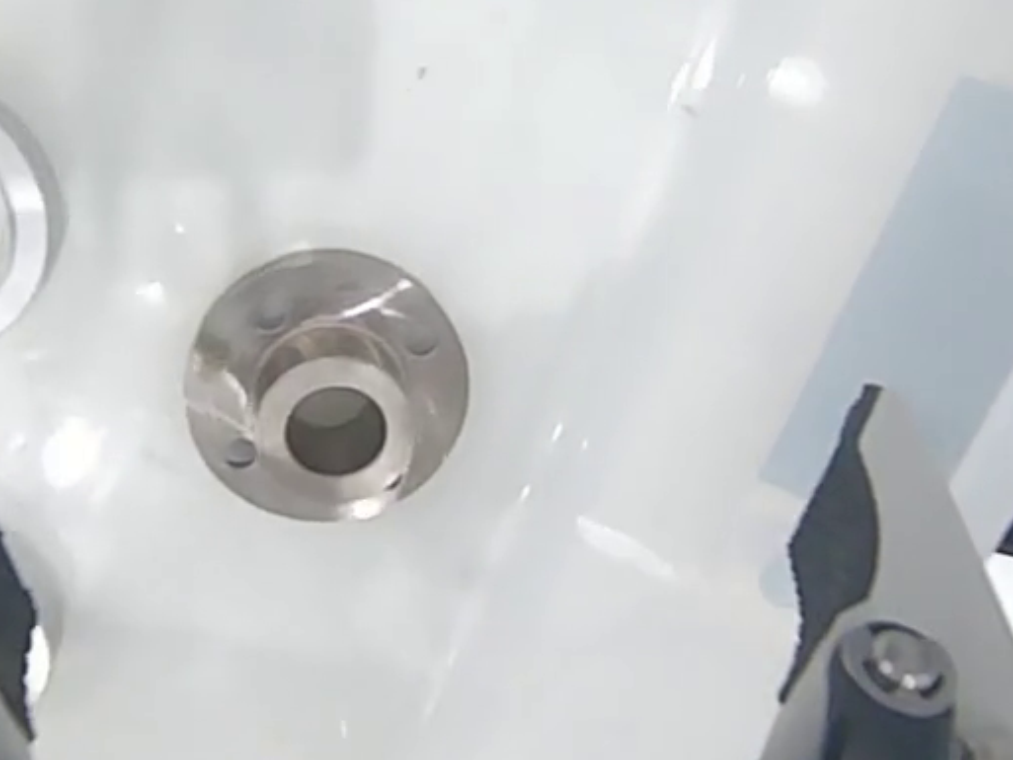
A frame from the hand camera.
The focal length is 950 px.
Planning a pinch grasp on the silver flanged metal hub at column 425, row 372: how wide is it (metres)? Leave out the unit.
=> 0.057
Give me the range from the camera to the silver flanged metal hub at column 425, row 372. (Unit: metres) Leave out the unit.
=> 0.190
